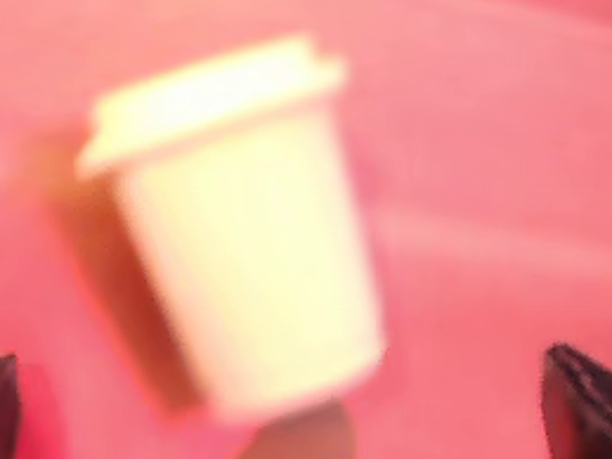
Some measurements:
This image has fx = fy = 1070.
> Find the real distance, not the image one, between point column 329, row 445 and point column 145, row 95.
58 mm
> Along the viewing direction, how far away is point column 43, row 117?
145 mm
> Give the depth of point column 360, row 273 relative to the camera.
135 mm
